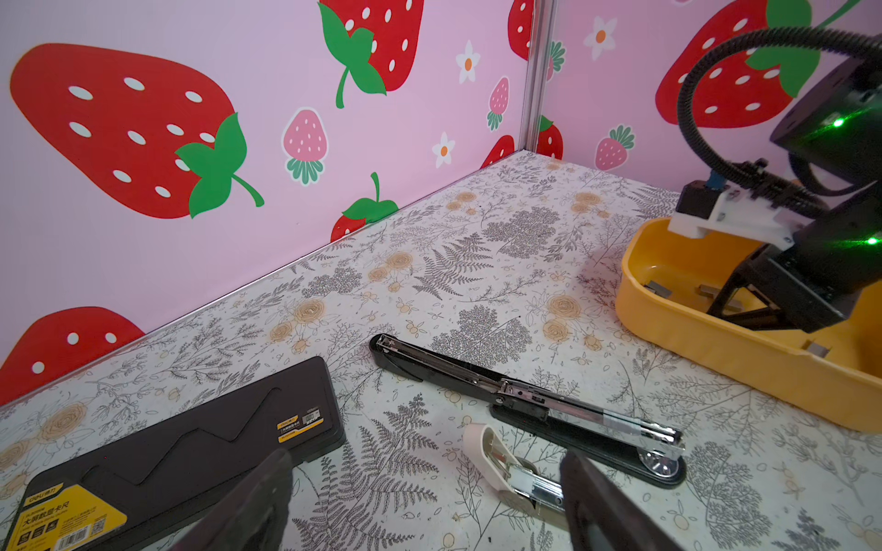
Give me the side offset to the black moulded case located at (191, 443), measured from the fingertips.
left 8.1 inches
Given the gripper's current pointing direction, how far ahead of the fingertips is the black moulded case located at (191, 443)?
approx. 5.0 inches
What is the fingertip distance to the long black stapler located at (525, 405)?
approx. 7.9 inches
